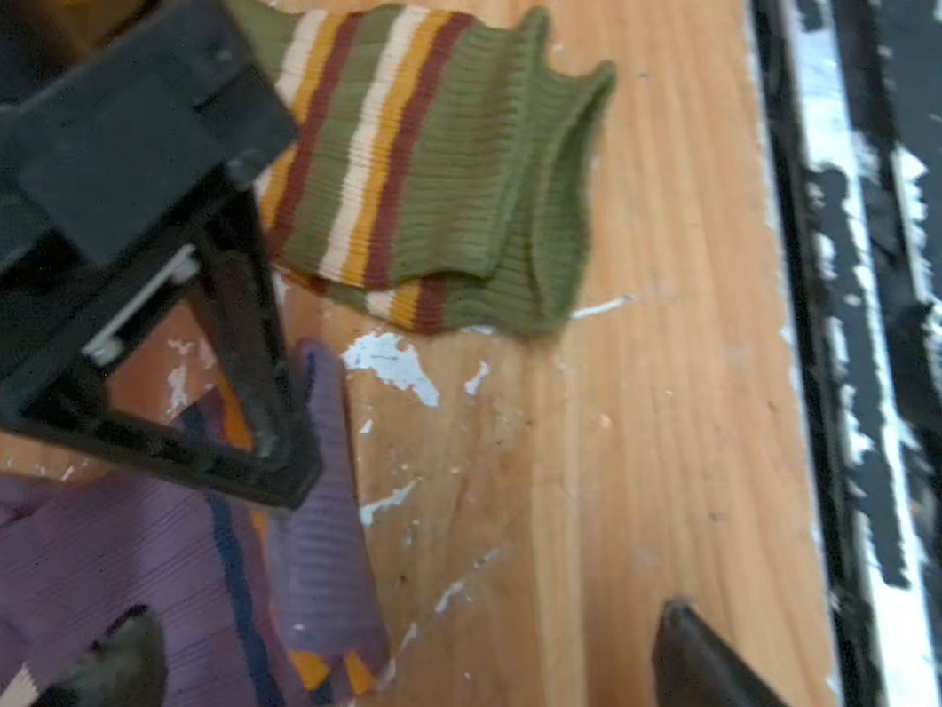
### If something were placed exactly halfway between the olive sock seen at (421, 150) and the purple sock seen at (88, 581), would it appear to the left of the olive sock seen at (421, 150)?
Yes

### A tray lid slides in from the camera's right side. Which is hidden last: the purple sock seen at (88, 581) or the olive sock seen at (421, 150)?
The purple sock

